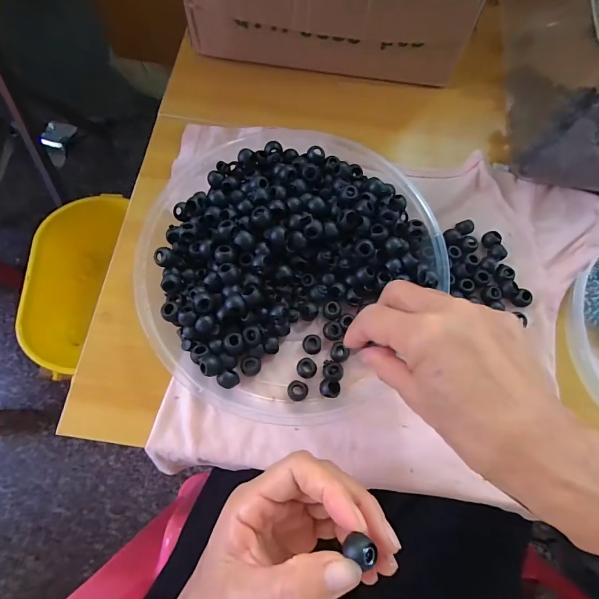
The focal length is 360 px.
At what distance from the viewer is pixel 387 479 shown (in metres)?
0.267

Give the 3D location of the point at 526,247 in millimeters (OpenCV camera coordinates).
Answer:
(203, -46, 321)

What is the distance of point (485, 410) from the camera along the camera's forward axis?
0.165 meters

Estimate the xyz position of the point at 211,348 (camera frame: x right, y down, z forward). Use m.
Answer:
(-0.067, 0.037, 0.273)

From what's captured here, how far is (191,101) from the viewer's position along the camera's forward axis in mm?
362

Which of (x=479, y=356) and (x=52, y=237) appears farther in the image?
(x=52, y=237)

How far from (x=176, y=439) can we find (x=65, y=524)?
2.170ft

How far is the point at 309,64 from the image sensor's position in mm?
362

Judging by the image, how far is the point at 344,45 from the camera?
1.120 feet

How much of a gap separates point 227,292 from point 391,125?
0.801ft

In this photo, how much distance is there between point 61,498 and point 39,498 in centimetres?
4.5

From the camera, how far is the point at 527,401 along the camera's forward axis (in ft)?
0.553

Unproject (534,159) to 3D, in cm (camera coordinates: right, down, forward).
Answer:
(20.5, -12.3, 31.4)

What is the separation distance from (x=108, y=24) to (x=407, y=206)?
598 mm

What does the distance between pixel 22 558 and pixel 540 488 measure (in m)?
0.921

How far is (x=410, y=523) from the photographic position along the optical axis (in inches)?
14.53

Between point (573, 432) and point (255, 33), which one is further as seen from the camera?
point (255, 33)

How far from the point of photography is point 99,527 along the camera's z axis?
27.66 inches

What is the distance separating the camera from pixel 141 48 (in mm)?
622

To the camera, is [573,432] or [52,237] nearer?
[573,432]

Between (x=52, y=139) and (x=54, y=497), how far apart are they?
85.3cm

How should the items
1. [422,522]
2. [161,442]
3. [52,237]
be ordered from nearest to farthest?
[161,442]
[422,522]
[52,237]

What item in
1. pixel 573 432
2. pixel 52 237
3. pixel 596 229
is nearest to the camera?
pixel 573 432
